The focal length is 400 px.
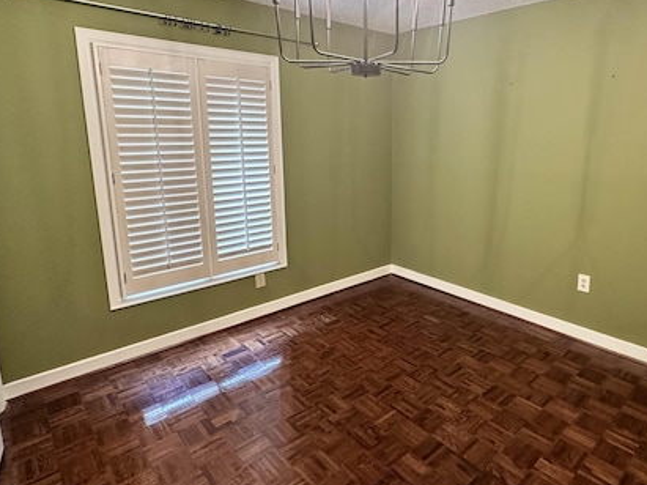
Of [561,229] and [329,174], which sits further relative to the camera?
[329,174]

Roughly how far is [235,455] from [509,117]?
8.76 feet

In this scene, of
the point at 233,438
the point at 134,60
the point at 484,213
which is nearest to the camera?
the point at 233,438

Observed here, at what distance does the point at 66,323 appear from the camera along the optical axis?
2.60 meters

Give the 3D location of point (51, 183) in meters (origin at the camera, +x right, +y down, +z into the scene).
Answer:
(-1.41, -0.34, 2.41)

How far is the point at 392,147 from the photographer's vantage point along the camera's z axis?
3.69 m

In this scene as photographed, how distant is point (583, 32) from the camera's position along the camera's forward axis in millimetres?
2210

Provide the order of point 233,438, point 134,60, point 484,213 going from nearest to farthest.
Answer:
1. point 233,438
2. point 134,60
3. point 484,213

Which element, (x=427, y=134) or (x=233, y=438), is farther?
(x=427, y=134)

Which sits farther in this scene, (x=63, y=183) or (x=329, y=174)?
(x=329, y=174)

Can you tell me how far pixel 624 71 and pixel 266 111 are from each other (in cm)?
238

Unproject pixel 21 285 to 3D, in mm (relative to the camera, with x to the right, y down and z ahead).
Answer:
(-1539, 203, 2451)

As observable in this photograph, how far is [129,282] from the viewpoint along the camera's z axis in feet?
8.89

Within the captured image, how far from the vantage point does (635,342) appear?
2314 millimetres

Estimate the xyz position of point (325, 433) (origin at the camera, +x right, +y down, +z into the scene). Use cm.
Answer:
(4, 90, 203)

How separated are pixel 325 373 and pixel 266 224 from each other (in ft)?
4.02

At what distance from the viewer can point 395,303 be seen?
3376 millimetres

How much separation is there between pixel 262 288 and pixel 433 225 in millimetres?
1555

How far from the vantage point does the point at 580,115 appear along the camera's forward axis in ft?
7.63

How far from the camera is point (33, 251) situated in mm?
2449

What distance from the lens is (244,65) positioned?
2799mm

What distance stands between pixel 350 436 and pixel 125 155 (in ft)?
6.48

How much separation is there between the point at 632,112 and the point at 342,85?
2.12 metres
